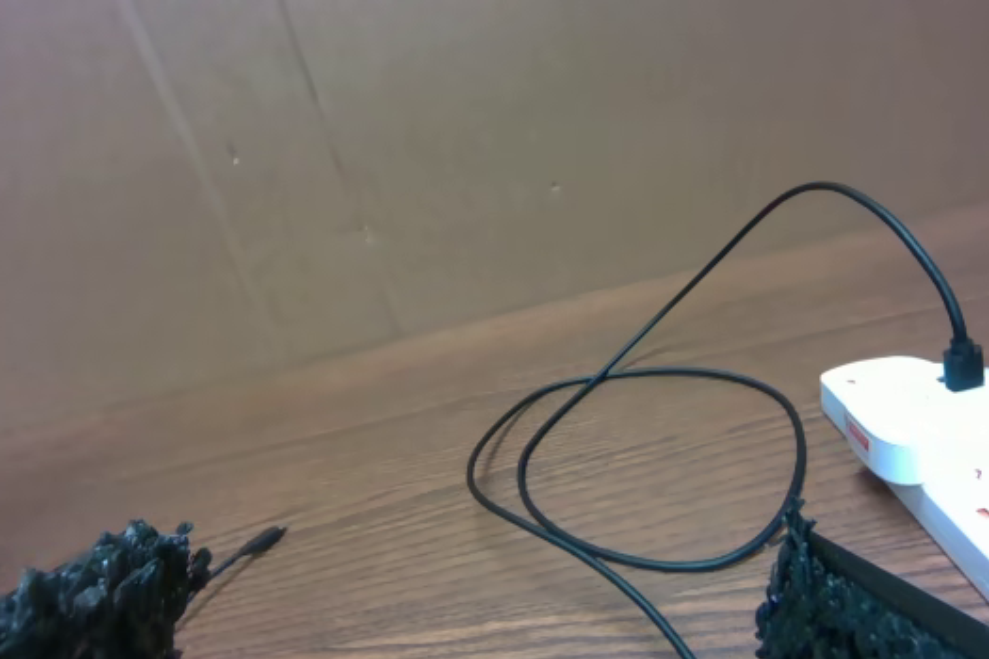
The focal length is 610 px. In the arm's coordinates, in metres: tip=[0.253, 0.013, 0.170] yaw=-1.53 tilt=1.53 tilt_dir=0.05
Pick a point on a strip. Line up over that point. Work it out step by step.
Strip: pixel (959, 443)
Going straight down, the gripper lands: below the picture
Error right in the picture ≈ 0.175 m
Error up in the picture ≈ 0.145 m
Picture right, in the arm's axes = (cos(yaw), sin(yaw)) = (cos(-1.53), sin(-1.53)) = (0.041, -0.999)
Picture up, in the arm's axes = (-sin(yaw), cos(yaw)) = (0.999, 0.041)
Move = error right × picture right + error up × picture up = 0.175 × (0.041, -0.999) + 0.145 × (0.999, 0.041) = (0.152, -0.169) m
New position = tip + move = (0.253, 0.013) + (0.152, -0.169) = (0.405, -0.156) m
Distance to move = √(0.152² + (-0.169)²) = 0.227 m
Lined up already (within 0.02 m)? 0.227 ≥ 0.02, so no
